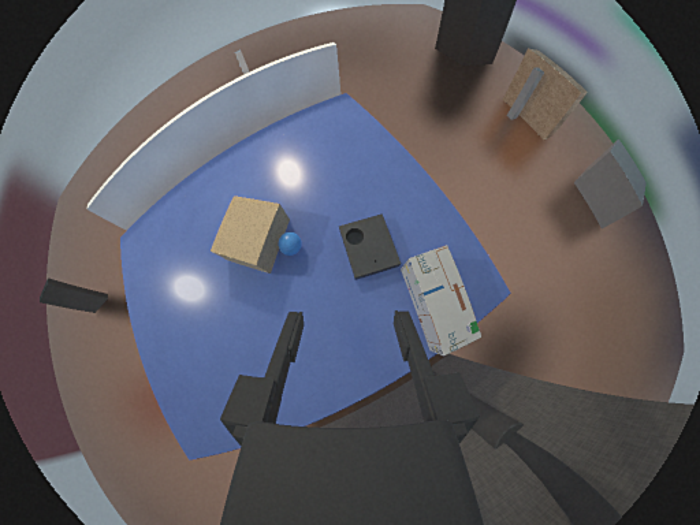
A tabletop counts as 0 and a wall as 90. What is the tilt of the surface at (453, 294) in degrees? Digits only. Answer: 0
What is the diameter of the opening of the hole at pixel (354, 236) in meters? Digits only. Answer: 0.033
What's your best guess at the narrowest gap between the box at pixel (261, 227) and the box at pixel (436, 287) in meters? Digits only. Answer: 0.238
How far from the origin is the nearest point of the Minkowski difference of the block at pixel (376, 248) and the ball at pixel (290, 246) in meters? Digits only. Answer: 0.075
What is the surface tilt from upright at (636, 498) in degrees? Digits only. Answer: 0
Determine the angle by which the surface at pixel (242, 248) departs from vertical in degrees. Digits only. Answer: 90
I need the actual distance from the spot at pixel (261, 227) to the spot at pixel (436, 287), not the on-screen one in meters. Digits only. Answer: 0.308
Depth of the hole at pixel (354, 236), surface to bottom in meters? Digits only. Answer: 0.020
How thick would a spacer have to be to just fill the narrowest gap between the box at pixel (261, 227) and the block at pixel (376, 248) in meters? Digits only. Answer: 0.107
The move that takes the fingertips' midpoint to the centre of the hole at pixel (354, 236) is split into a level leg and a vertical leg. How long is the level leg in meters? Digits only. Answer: 0.150
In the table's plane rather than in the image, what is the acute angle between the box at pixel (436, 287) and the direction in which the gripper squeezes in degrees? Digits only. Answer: 72
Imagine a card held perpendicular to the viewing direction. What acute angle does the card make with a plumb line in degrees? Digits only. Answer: 75
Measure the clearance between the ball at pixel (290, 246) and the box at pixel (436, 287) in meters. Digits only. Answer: 0.189
